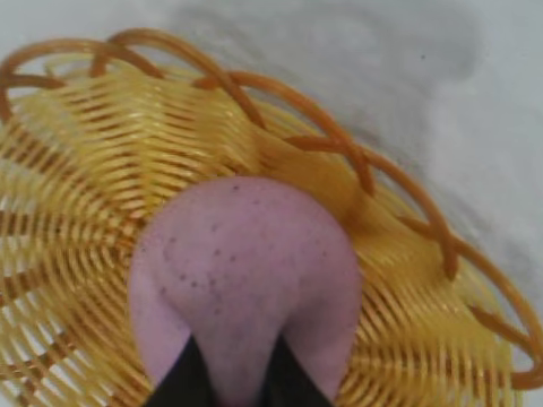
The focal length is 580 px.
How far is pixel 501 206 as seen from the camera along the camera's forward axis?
16.7 centimetres

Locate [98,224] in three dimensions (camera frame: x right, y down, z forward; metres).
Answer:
(-0.050, 0.006, 0.164)

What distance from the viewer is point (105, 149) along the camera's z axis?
156 millimetres

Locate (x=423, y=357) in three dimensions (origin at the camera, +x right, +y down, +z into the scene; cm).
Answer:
(4.0, 4.1, 15.5)

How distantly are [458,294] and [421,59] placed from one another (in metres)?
0.065

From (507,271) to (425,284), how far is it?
0.038 metres

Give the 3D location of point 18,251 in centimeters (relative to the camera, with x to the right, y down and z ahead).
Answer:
(-7.2, 1.4, 16.1)

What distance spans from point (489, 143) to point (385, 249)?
0.148 ft

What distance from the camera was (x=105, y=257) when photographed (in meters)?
0.167

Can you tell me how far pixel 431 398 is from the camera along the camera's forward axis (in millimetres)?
156

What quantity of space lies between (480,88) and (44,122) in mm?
117

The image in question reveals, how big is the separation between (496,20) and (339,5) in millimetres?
41

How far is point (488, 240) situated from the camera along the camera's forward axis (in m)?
0.169

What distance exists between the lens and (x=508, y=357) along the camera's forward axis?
0.139 meters

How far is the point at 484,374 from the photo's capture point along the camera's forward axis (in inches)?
5.69

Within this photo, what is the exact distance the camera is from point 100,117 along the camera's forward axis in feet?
0.497

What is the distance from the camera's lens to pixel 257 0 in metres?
0.162
